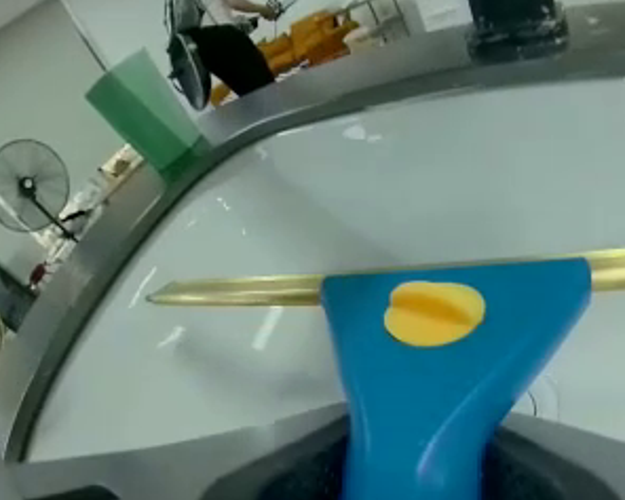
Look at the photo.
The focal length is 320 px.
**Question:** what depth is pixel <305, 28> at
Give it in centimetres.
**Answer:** 267.2 cm

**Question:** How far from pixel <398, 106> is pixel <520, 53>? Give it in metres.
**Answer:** 0.069 m

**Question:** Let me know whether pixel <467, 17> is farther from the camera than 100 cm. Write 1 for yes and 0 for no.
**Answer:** 1

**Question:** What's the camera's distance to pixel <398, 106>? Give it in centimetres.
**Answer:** 16.0 cm

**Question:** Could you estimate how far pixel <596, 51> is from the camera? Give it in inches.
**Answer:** 3.3 in

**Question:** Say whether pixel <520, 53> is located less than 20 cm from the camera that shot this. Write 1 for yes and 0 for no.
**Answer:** 1

